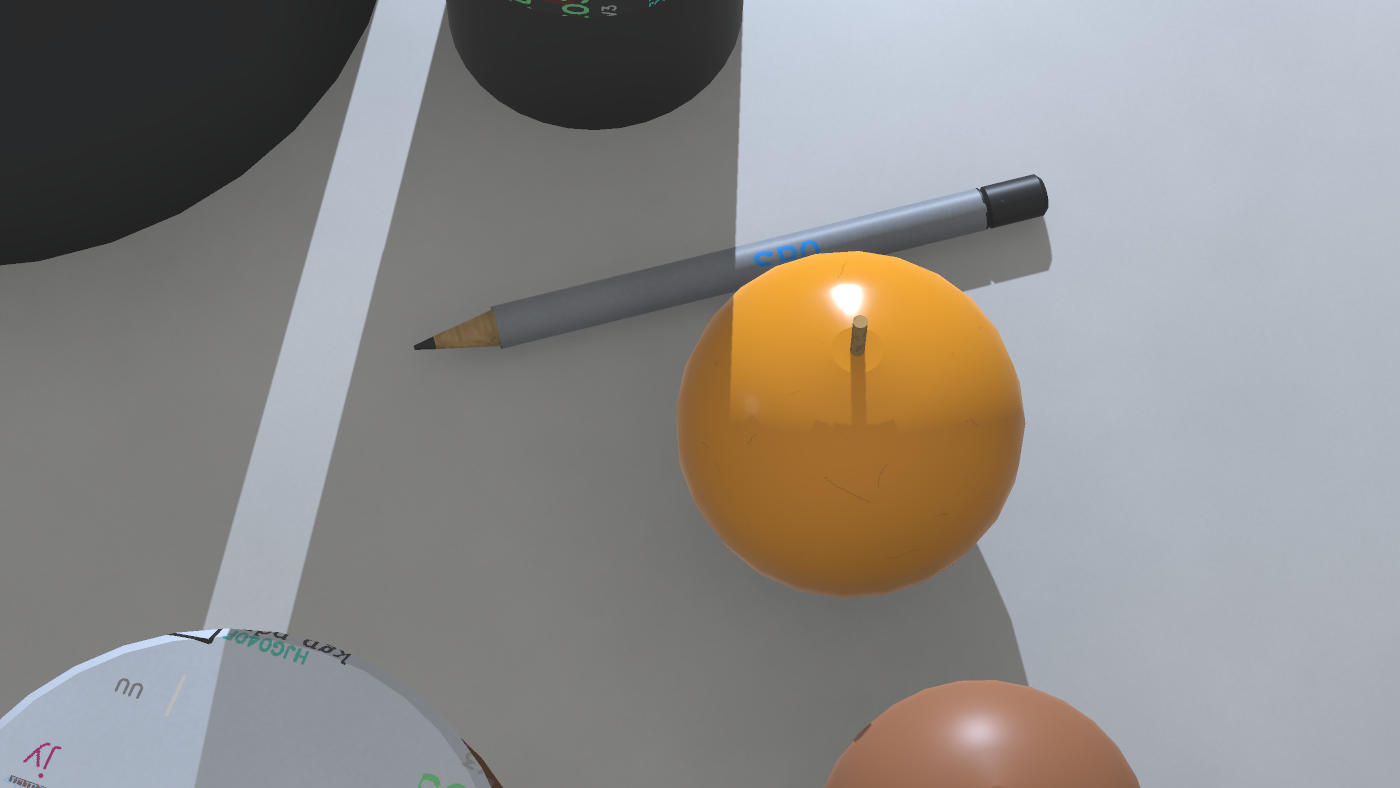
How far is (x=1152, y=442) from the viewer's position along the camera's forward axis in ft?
1.883

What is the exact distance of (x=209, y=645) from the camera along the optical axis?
0.405 meters

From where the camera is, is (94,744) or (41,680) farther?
(41,680)

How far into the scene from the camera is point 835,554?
522 mm

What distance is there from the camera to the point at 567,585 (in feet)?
1.839

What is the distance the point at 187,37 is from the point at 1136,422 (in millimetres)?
190

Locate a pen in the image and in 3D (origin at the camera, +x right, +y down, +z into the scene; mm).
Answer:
(744,265), at (8, -25, 582)

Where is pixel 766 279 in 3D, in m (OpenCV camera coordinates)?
(0.012, -0.020, 0.535)

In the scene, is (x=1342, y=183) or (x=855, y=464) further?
(x=1342, y=183)

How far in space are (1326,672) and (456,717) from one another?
15.8cm

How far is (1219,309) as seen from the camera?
58.7 centimetres

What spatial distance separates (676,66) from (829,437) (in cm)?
11.0

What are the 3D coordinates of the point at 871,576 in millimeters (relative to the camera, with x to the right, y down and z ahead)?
(30, 32, 528)

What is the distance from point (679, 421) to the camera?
1.765 feet

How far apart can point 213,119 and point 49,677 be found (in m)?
0.109

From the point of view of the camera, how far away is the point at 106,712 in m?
0.401

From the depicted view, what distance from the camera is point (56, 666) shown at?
55.3 cm

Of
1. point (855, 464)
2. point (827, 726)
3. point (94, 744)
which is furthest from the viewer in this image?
point (827, 726)
